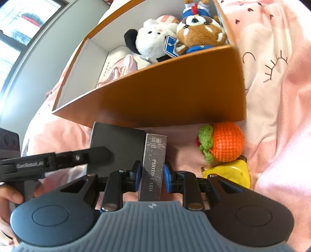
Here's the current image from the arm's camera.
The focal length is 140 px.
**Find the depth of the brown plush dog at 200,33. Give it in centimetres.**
14.9 centimetres

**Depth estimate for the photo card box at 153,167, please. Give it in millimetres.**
133 millimetres

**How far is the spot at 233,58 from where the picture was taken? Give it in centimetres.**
6.5 centimetres

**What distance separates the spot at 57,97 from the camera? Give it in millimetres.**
239 millimetres

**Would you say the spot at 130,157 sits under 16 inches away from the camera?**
Yes

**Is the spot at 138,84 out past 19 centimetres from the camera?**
No

